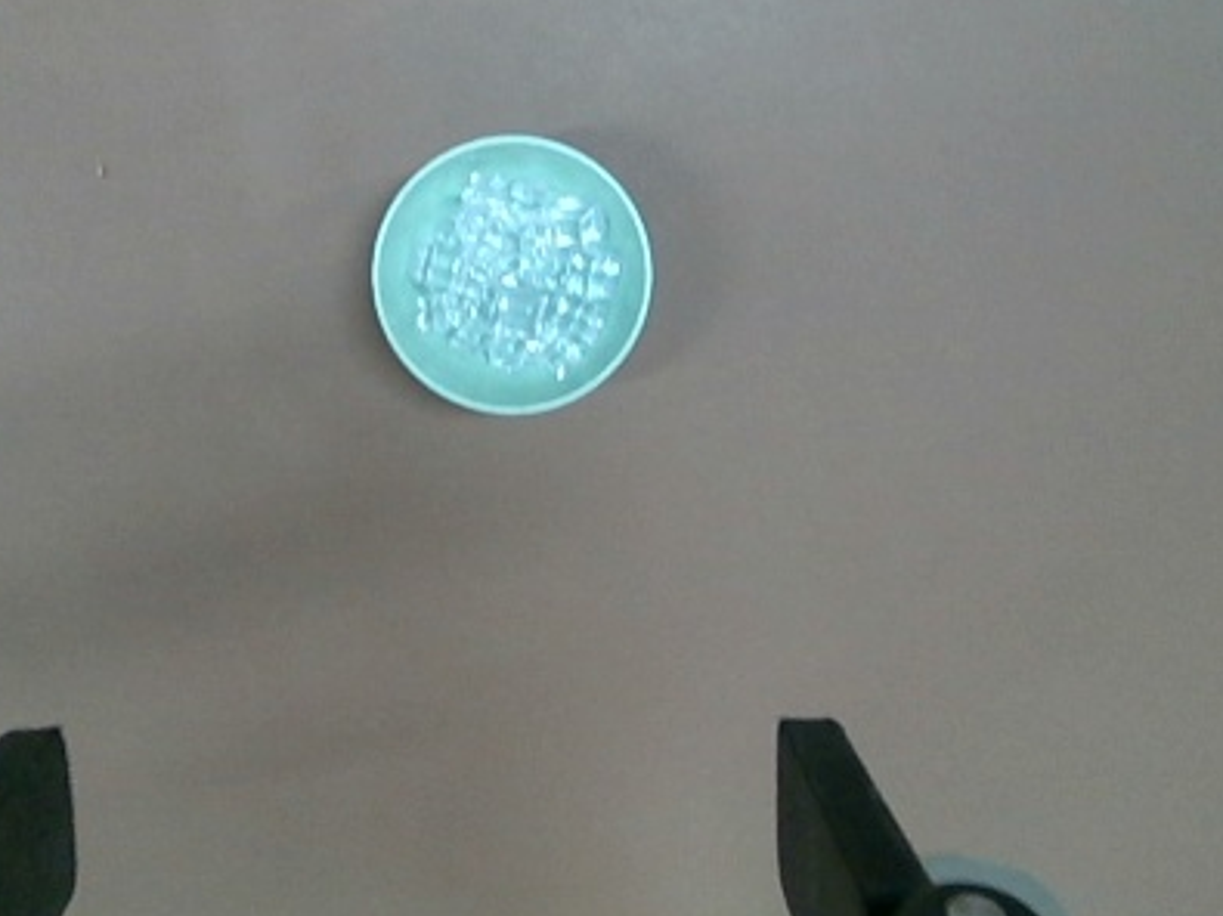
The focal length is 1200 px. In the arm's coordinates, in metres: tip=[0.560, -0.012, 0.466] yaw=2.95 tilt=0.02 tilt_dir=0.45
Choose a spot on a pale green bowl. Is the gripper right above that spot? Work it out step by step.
Pale green bowl: at (453, 372)
Going straight down, the gripper lands at: (490, 313)
Error right in the picture ~ -0.019 m
Error up in the picture ~ -0.030 m
Picture right, in the arm's axes = (cos(yaw), sin(yaw)) = (cos(2.95), sin(2.95)) = (-0.982, 0.190)
Picture up, in the arm's axes = (-sin(yaw), cos(yaw)) = (-0.190, -0.982)
Move = error right * picture right + error up * picture up = -0.019 * (-0.982, 0.190) + (-0.030) * (-0.190, -0.982) = (0.024, 0.026) m
Target = tip + move = (0.560, -0.012) + (0.024, 0.026) = (0.584, 0.014) m
Distance to move = sqrt(0.024**2 + 0.026**2) = 0.035 m
Lined up (within 0.02 m)? 0.035 >= 0.02, so no
